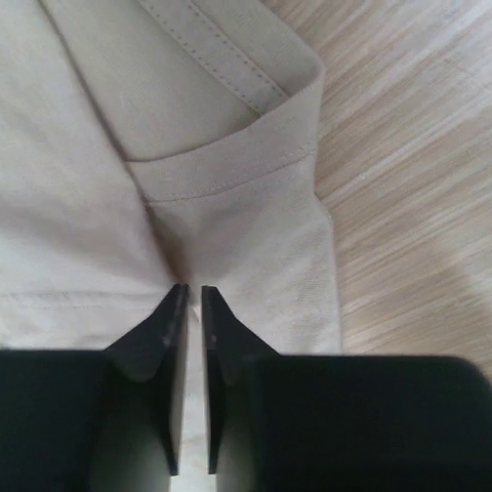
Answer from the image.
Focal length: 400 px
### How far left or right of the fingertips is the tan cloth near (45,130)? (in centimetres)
5.5 cm to the left or so.

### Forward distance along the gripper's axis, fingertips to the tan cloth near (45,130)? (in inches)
Still 1.8 in.

